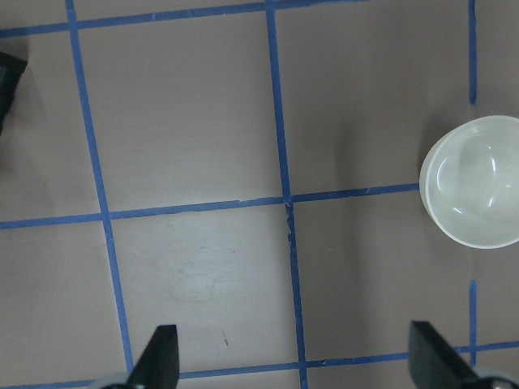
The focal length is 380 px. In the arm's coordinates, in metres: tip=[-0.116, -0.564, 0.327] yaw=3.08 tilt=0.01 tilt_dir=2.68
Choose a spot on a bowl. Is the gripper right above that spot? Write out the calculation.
Bowl: pixel (469, 173)
Where the gripper would land: (270, 210)
Offset right in the image ≈ 0.258 m
Offset up in the image ≈ 0.042 m
Image right, in the arm's axes = (cos(yaw), sin(yaw)) = (cos(3.08), sin(3.08)) = (-0.998, 0.062)
Image up, in the arm's axes = (-sin(yaw), cos(yaw)) = (-0.062, -0.998)
Move = offset right × image right + offset up × image up = 0.258 × (-0.998, 0.062) + 0.042 × (-0.062, -0.998) = (-0.260, -0.026) m
Target = tip + move = (-0.116, -0.564) + (-0.260, -0.026) = (-0.376, -0.590) m
Length of the move = √((-0.260)² + (-0.026)²) = 0.261 m
Lined up (within 0.02 m)? 0.261 ≥ 0.02, so no
